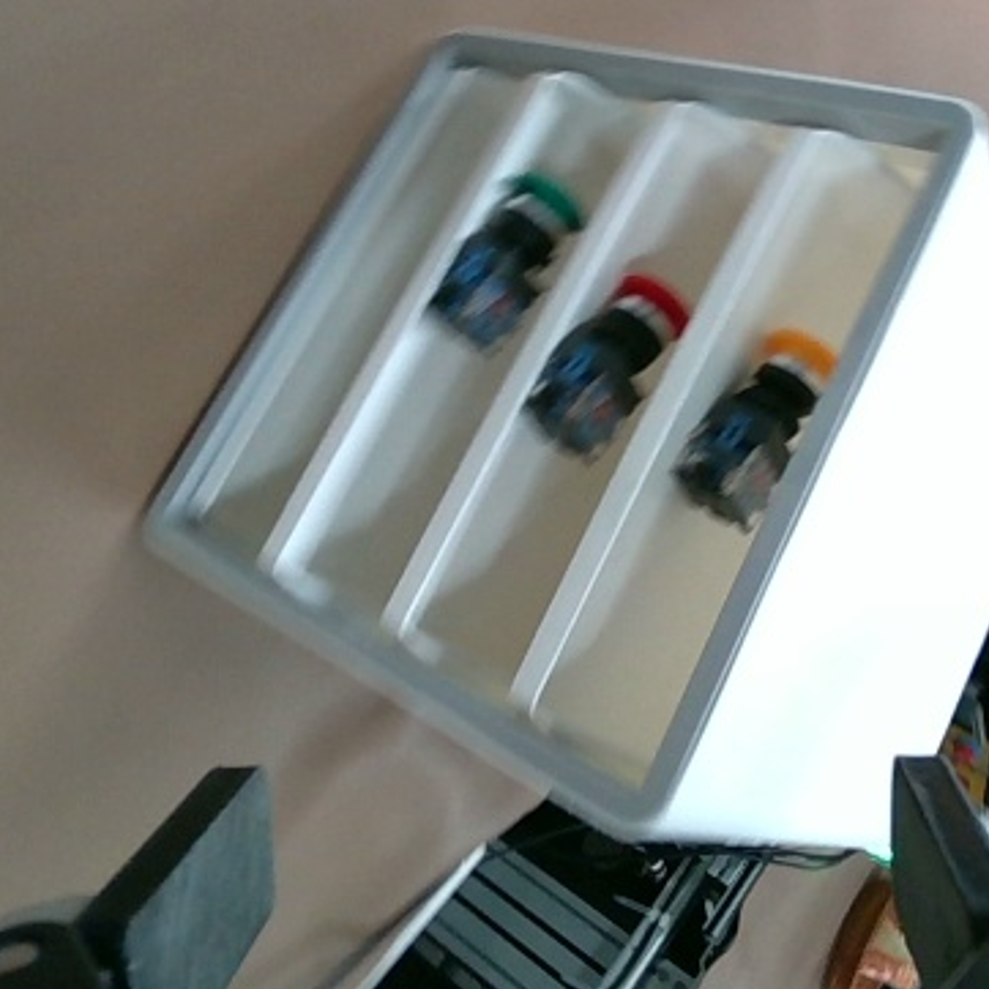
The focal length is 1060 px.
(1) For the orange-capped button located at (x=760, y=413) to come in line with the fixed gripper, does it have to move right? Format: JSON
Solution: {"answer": false}
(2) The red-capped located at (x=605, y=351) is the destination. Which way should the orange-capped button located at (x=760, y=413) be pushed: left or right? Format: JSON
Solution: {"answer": "left"}
